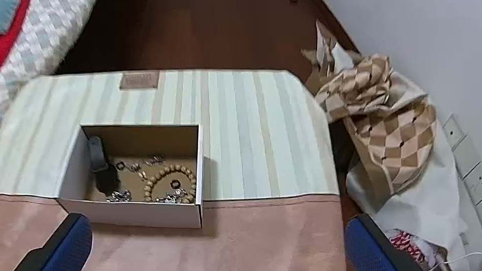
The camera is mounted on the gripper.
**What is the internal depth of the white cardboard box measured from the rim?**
about 7 cm

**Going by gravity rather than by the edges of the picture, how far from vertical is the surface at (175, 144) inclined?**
about 4°

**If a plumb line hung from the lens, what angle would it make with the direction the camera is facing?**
about 39°

